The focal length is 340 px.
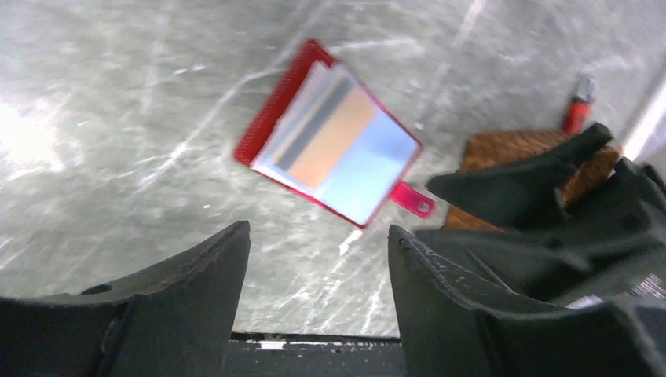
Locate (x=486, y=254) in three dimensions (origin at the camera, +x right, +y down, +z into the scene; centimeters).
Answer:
(9.0, 3.7, 19.7)

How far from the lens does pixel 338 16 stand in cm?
24.8

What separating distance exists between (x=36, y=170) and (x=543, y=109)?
19.78 inches

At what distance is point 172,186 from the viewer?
240 mm

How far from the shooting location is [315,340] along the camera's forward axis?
15.36 inches

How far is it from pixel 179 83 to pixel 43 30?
2.70 inches

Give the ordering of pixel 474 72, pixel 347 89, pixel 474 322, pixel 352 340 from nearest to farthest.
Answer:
pixel 474 322
pixel 347 89
pixel 474 72
pixel 352 340

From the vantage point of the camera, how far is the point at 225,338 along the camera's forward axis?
121 millimetres

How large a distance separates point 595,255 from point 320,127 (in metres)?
0.19

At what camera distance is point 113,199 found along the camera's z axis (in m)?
0.23

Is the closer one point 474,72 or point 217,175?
point 217,175

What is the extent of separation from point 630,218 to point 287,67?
0.729 ft

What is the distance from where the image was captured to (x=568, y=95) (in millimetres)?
436

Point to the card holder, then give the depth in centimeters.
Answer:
(271,110), 25.2 centimeters

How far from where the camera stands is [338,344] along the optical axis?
1.357 ft

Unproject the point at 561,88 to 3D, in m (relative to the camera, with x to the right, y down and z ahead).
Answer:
(0.288, -0.129, 0.422)

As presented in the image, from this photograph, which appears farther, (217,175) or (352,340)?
(352,340)

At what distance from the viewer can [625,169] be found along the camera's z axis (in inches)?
8.21
